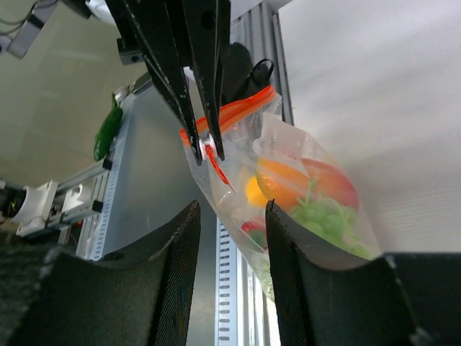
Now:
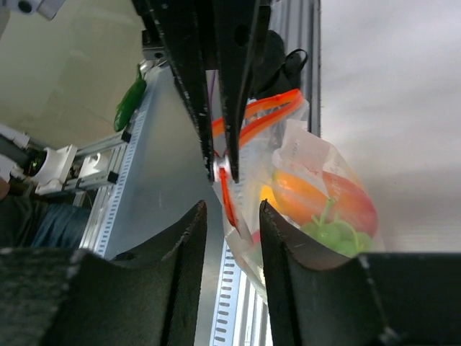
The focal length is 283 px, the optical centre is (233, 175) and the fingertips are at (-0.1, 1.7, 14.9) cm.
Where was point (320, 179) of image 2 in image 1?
[299, 162]
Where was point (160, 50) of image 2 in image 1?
[136, 53]
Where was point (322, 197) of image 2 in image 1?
[303, 178]
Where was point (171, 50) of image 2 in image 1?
[148, 40]
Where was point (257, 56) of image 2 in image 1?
[224, 47]
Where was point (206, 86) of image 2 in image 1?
[183, 73]
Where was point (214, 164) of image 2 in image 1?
[200, 142]
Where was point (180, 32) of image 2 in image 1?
[154, 22]
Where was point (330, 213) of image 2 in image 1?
[313, 192]
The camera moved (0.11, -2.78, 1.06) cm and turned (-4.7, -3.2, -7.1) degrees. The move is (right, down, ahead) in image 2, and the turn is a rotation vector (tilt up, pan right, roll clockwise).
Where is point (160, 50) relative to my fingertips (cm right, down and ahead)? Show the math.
Same point in image 1: (136, 53)
Lens distortion: small
Corrected for the turn = (136, 53) rotated by (4.7, 3.2, 7.1) degrees = (167, 16)
Shift in y = 16 − 50 = -34 px
Pixels from centre = 16 − 175 = -159 px
Depth = (focal length × move down − pixels from centre × move ahead) ÷ shift = (283 × (-2.78) − (-159) × 1.06) ÷ (-34) = (-786.74 − (-168.54)) ÷ (-34) = -618.2 ÷ (-34) = 18.2 cm
Right of the camera = (x − centre x) × depth ÷ focal length = (160 − 233) × 18.2 ÷ 283 = -4.7 cm
Down from the camera = (y − centre y) × depth ÷ focal length = (50 − 175) × 18.2 ÷ 283 = -8.0 cm
Offset = (right, down, depth) − fingertips = (-4.7, -8.0, 18.2) − (-0.1, 1.7, 14.9) = (-4.6, -9.7, 3.3) cm
Would the fingertips close on that exact spot? no
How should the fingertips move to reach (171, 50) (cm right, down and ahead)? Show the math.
Same point in image 1: (148, 40)
Lens distortion: small
Corrected for the turn = (148, 40) rotated by (4.7, 3.2, 7.1) degrees = (181, 3)
Shift in y = 3 − 50 = -47 px
Pixels from centre = 3 − 175 = -172 px
Depth = (focal length × move down − pixels from centre × move ahead) ÷ shift = (283 × (-2.78) − (-172) × 1.06) ÷ (-47) = (-786.74 − (-182.32)) ÷ (-47) = -604.42 ÷ (-47) = 12.9 cm
Right of the camera = (x − centre x) × depth ÷ focal length = (171 − 233) × 12.9 ÷ 283 = -2.8 cm
Down from the camera = (y − centre y) × depth ÷ focal length = (50 − 175) × 12.9 ÷ 283 = -5.7 cm
Offset = (right, down, depth) − fingertips = (-2.8, -5.7, 12.9) − (-0.1, 1.7, 14.9) = (-2.7, -7.4, -2.0) cm
Would the fingertips close on that exact spot? no
